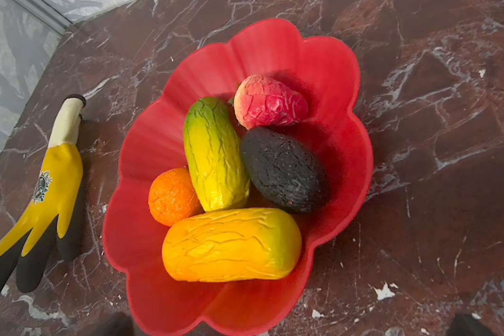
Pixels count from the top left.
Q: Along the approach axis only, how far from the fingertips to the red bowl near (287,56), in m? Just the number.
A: 0.233
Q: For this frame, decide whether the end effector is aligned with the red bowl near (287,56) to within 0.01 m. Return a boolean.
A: false
